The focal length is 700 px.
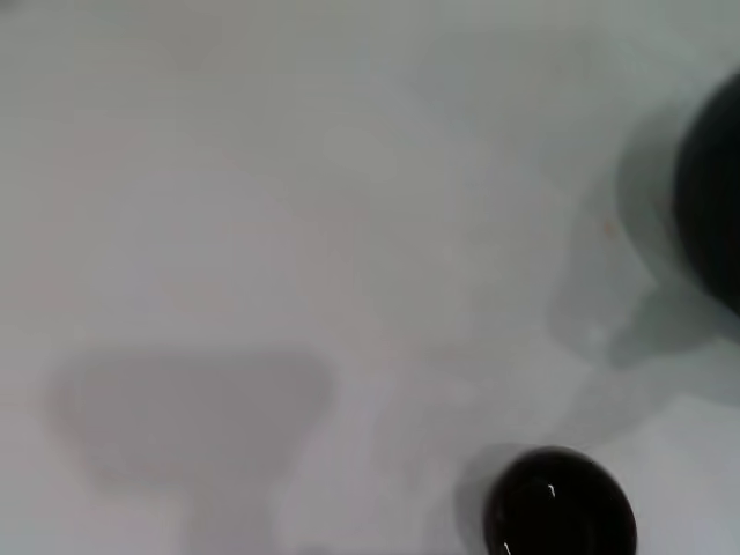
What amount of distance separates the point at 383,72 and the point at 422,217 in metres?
0.086

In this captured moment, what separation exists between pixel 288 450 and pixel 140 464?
0.184 feet

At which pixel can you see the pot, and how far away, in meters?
(710, 198), 0.296 meters

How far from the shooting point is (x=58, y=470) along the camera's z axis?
267mm

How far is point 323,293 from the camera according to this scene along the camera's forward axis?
1.003 ft

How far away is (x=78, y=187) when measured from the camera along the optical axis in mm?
320

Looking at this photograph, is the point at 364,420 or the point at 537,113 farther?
the point at 537,113

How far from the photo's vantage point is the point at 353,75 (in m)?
0.357

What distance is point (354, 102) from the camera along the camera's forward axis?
350mm

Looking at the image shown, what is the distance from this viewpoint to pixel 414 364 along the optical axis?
0.970 feet

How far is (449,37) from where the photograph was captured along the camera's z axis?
0.371 metres

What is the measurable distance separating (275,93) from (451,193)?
0.331 ft

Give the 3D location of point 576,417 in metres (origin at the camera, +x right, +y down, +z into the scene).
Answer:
(0.088, 0.057, 0.292)

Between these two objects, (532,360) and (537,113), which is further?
(537,113)

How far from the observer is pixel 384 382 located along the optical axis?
29.2cm

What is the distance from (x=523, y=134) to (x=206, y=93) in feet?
0.514

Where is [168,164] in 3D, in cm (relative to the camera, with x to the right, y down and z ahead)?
(-9.0, -5.4, 32.8)

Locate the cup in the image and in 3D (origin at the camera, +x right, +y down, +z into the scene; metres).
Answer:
(561,507), at (0.073, 0.083, 0.260)
